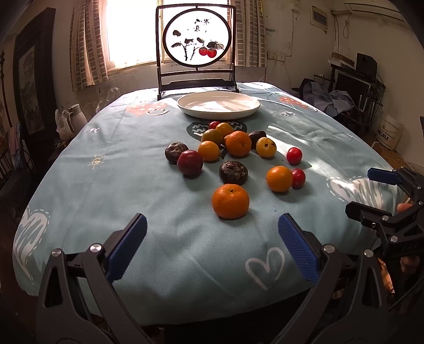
(1) Check whether pixel column 290, row 178 lies at a greater depth than the round painted screen at column 195, row 37. True or false?
Solution: false
(2) How far does the empty white plate at column 218, row 104 lie from the point of view of this shot? Round it. Don't use digits.
Solution: fifty-two centimetres
(3) is the light blue tablecloth at column 133, row 191 more distant from the lens than pixel column 220, row 42
True or false?
Solution: false
(4) Is pixel column 190, row 154 out past 10 centimetres from the camera? True or false?
Solution: true
(5) Work out how much farther pixel column 326, row 57 lies from the camera than pixel column 246, row 283 does. Round it. Don't use digits.
Solution: ninety-six centimetres
